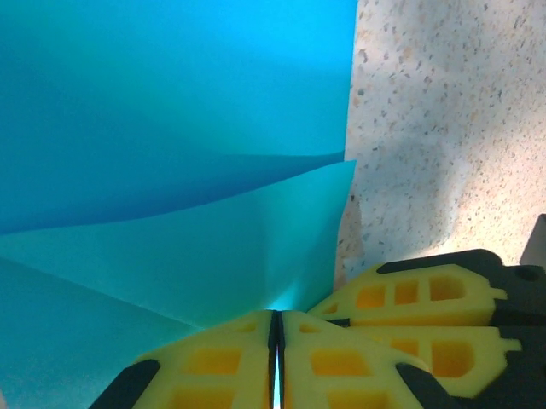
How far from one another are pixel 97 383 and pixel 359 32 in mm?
116

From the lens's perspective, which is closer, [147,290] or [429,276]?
[147,290]

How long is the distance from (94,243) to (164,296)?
22mm

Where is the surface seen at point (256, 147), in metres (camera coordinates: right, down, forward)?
(-0.004, -0.015, 0.086)

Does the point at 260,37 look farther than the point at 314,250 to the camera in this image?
No

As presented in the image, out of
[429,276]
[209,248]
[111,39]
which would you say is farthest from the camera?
[429,276]

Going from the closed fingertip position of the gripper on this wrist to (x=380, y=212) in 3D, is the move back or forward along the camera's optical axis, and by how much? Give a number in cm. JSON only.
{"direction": "forward", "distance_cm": 3.8}

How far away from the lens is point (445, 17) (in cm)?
12.1

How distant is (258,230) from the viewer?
92 mm

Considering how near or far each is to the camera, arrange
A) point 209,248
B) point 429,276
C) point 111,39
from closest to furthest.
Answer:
point 111,39, point 209,248, point 429,276

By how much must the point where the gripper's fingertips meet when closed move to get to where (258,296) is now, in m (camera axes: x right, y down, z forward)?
(-0.005, -0.006, 0.007)

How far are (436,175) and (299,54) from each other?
9.7cm

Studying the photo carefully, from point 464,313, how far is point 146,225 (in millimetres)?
88

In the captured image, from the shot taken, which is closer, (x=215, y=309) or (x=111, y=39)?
(x=111, y=39)

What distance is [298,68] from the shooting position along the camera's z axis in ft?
0.285

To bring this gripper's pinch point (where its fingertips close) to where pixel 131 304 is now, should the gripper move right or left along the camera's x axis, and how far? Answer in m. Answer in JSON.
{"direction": "left", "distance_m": 0.034}

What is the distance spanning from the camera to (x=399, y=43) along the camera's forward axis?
10.9 cm

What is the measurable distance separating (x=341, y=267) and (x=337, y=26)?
81 millimetres

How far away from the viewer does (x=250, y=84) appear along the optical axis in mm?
80

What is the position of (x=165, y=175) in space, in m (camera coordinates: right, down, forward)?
(-0.024, -0.006, 0.074)

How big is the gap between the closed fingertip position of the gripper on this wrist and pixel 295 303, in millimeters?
21

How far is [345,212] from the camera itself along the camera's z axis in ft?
0.385

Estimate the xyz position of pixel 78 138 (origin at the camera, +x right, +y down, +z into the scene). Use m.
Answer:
(-0.036, -0.012, 0.062)

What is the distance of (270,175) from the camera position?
0.092 metres

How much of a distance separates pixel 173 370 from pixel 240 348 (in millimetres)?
14

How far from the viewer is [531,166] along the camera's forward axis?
0.233 metres

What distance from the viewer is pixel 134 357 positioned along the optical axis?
0.081 metres
